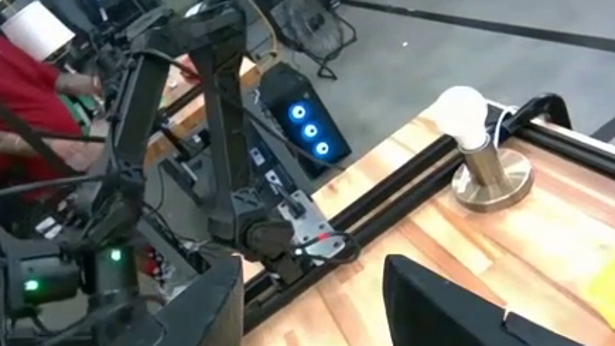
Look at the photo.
Seen from the camera, the spot at pixel <447, 215> lies at a depth of 0.61 m.
The distance from the spot at pixel <419, 57> to the spot at pixel <602, 100> is 1.14 m.
Between the spot at pixel <419, 57> and the spot at pixel <358, 239>, the one more in the foreground is the spot at pixel <358, 239>.
